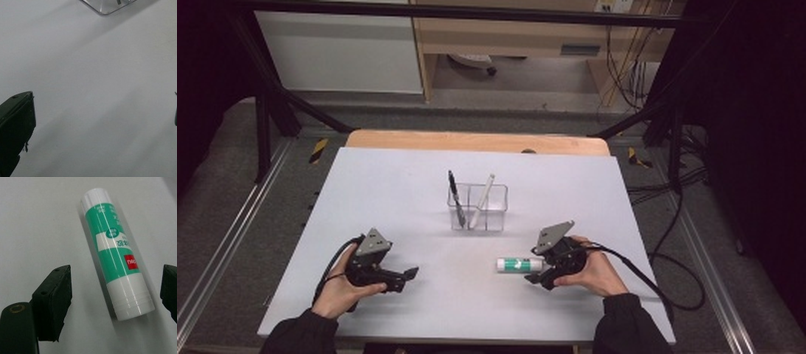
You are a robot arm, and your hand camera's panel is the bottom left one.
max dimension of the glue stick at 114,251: 9.5 cm
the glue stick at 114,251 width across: 2.2 cm
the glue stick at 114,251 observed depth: 10.6 cm
